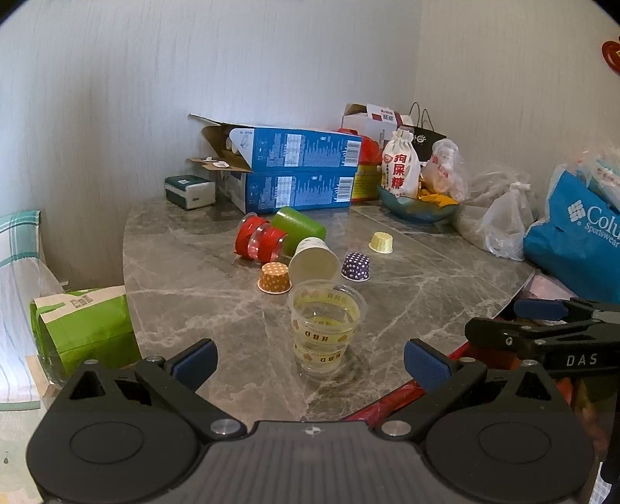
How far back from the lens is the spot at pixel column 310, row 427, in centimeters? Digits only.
6.1
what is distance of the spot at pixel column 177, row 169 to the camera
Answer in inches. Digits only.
28.4
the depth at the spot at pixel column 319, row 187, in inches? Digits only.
28.1
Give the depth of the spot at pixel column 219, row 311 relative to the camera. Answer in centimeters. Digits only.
35.1
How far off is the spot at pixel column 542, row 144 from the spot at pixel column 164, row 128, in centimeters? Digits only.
120.3
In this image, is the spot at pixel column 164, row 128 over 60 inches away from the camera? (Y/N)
N.
